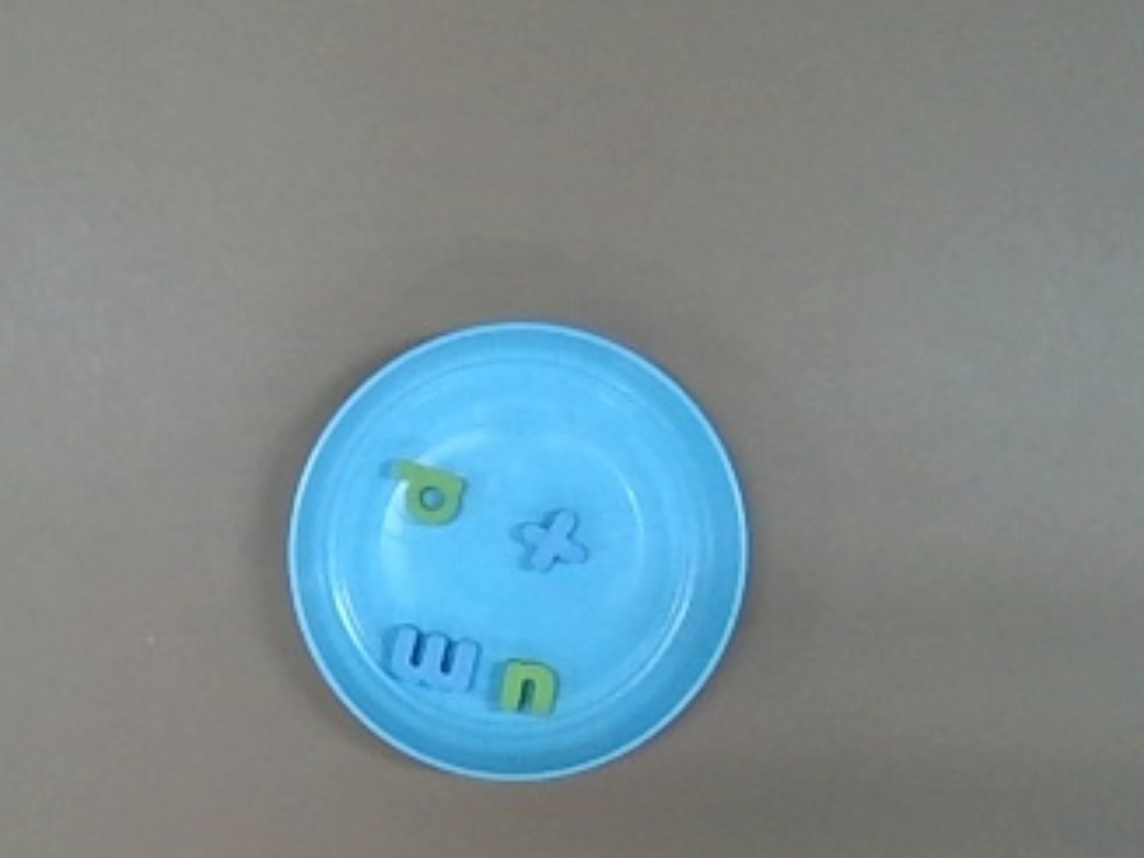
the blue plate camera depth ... 612 mm.
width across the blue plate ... 199 mm.
